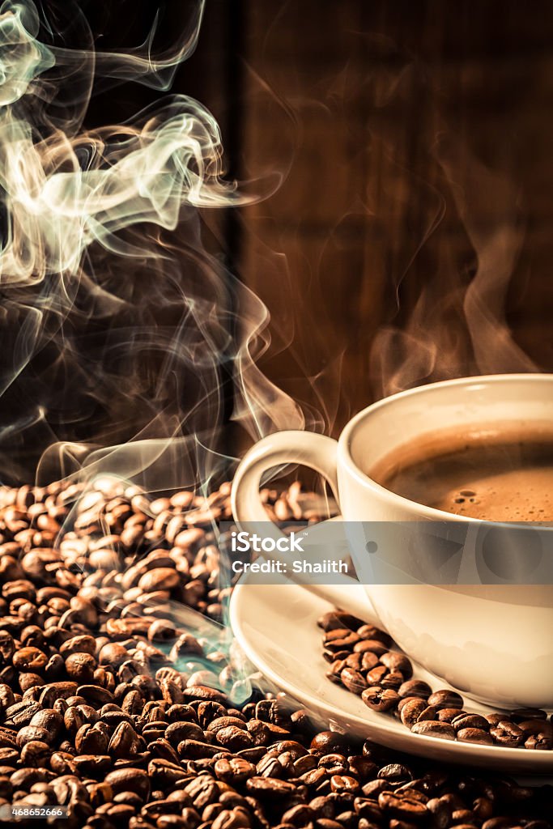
[INFO] the spot at column 273, row 605 vs the roasted coffee bean @ column 270, row 788 farther: the spot at column 273, row 605
[INFO] the spot at column 370, row 531 z distance from camera: 30.6 centimeters
[INFO] dist the cup handle @ column 255, row 508 to the roasted coffee bean @ column 270, row 788: 7.1 centimeters
[INFO] Euclidean distance the spot at column 273, row 605 to the spot at column 543, row 601: 7.9 centimeters
[INFO] lens-to-cup handle @ column 255, row 508 distance: 33.3 centimeters
[INFO] the spot at column 543, row 601 depth (from camera): 28.8 centimeters
[INFO] measured depth of the spot at column 380, row 551: 30.5 centimeters
